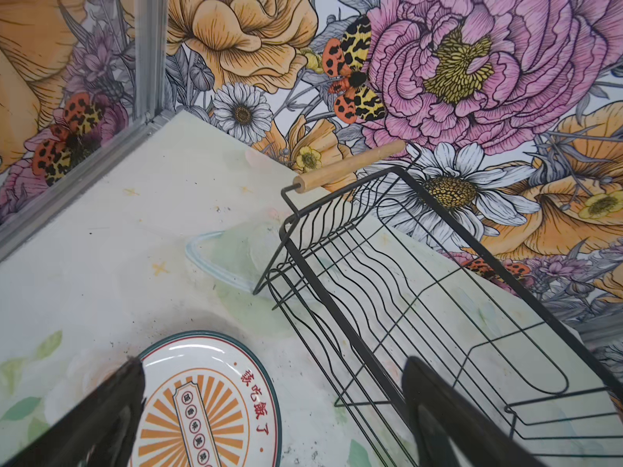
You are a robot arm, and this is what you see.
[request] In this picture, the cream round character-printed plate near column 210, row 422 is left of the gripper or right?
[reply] Left
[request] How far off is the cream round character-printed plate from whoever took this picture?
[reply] About 271 mm
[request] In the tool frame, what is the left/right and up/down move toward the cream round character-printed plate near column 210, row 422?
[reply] Left: 64 mm and down: 204 mm
